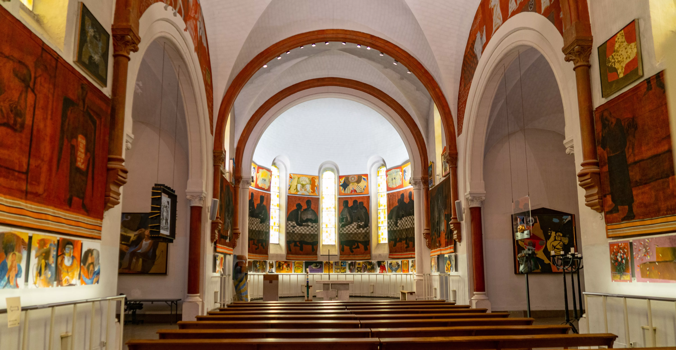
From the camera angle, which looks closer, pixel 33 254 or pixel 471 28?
pixel 33 254

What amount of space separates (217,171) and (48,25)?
8531 millimetres

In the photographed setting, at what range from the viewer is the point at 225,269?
16.5 meters

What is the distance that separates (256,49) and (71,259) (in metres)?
10.4

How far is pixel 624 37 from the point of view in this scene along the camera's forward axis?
6172 mm

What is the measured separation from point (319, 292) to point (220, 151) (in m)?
7.79

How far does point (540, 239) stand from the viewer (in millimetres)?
13555

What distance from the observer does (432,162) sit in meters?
18.4

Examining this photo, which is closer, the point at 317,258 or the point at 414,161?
the point at 414,161

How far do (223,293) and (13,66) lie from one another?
38.5ft

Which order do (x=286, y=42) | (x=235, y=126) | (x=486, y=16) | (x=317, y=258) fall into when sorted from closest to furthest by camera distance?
1. (x=486, y=16)
2. (x=286, y=42)
3. (x=235, y=126)
4. (x=317, y=258)

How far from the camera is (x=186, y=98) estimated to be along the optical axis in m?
12.0

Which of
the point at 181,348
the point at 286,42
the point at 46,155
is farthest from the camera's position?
the point at 286,42

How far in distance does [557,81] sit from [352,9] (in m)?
8.62

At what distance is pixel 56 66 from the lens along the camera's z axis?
546 cm

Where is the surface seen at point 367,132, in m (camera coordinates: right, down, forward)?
(1.59, -2.27, 25.77)

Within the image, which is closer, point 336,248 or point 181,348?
point 181,348

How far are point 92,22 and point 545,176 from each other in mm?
12250

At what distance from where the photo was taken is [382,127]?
82.1 ft

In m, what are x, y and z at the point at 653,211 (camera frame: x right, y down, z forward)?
(3.70, 0.43, 5.66)

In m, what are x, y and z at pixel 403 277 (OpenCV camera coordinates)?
(3.17, 4.92, 23.17)

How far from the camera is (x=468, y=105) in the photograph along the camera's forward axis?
13.2 metres

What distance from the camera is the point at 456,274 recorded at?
14281 mm
